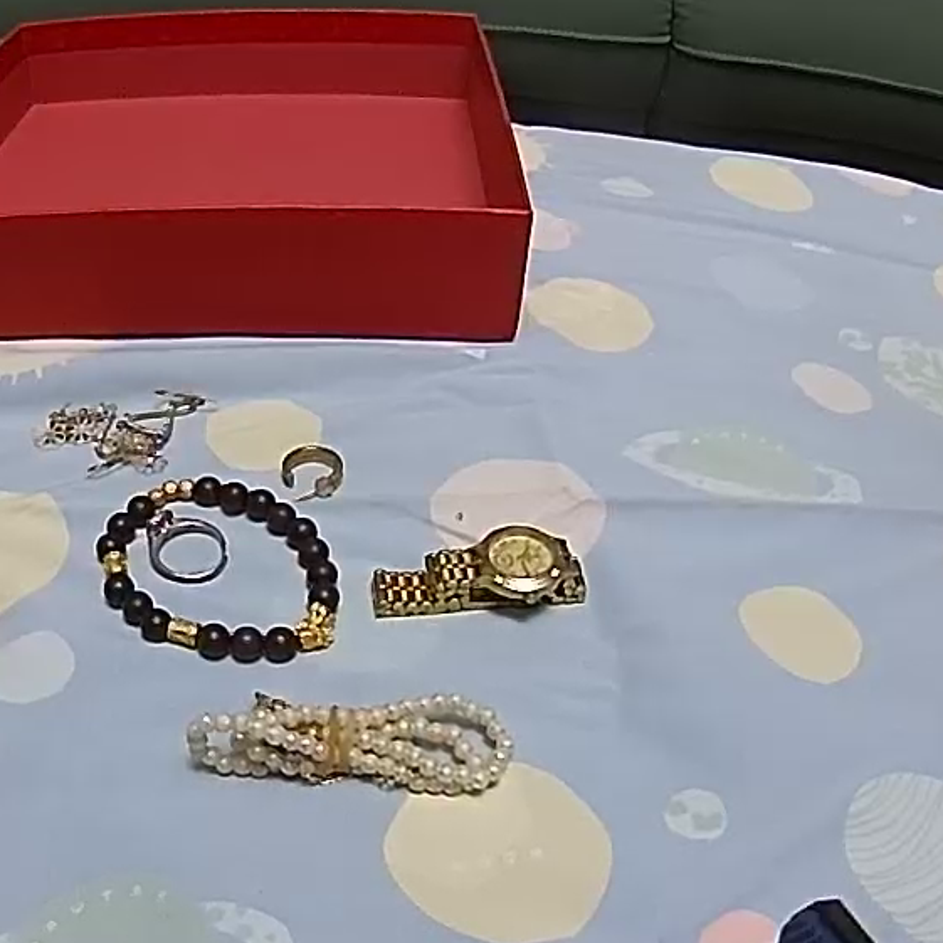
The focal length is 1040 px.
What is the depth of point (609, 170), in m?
0.438
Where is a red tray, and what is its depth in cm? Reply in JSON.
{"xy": [226, 170], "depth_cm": 43.2}
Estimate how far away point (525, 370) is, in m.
0.329
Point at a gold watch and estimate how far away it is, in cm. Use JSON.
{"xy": [515, 565], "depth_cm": 25.5}
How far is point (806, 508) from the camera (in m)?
0.287
